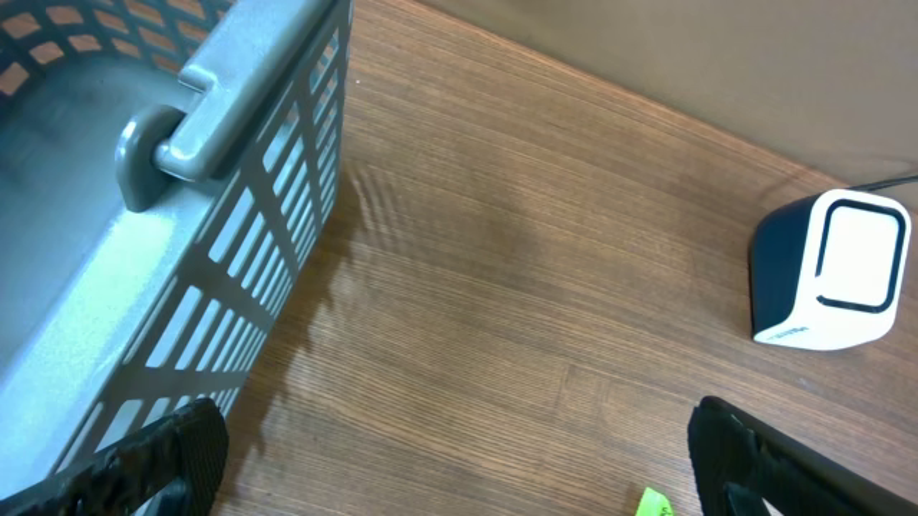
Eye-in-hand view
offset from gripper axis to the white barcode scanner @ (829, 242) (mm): right 286, down 74
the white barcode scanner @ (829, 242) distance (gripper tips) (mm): 391
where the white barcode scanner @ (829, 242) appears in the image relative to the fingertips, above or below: above
